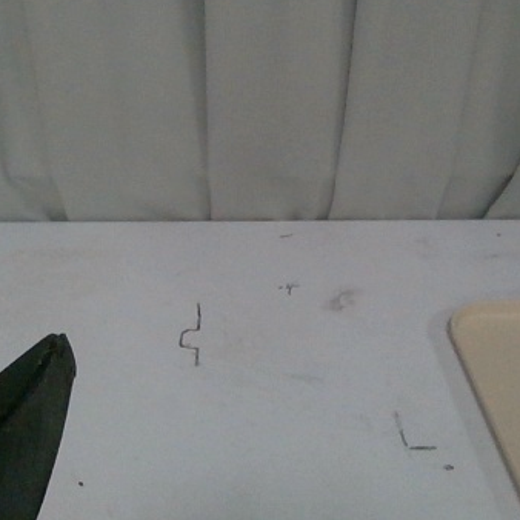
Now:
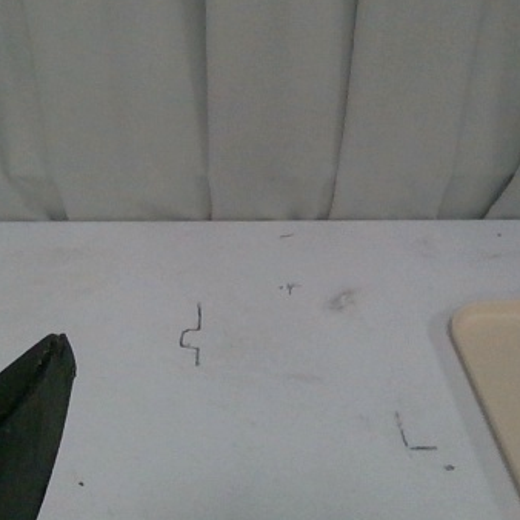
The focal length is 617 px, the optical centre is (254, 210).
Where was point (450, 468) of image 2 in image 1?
[449, 468]
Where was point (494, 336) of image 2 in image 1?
[494, 335]
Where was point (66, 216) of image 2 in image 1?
[67, 216]
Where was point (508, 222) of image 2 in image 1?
[507, 222]
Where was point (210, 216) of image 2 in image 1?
[209, 216]
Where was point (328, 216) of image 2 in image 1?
[327, 216]
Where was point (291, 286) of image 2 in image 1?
[291, 287]
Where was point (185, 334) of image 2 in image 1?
[184, 334]
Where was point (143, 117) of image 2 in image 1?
[143, 118]
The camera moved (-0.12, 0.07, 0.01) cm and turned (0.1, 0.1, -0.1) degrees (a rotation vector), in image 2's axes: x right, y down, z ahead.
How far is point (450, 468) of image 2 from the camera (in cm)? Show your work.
In image 1: (449, 468)
Lens distortion: small
Without the rotation = (449, 468) rotated by (-0.1, -0.1, 0.1) degrees = (448, 469)
Shift in x = 448 - 450 = -2 px, too small to triangulate
Depth ~ 37.4 cm
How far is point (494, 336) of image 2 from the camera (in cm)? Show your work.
In image 1: (494, 335)
Lens distortion: small
Without the rotation = (494, 335) rotated by (-0.1, -0.1, 0.1) degrees = (493, 336)
Shift in x = 493 - 494 = -1 px, too small to triangulate
Depth ~ 47.6 cm
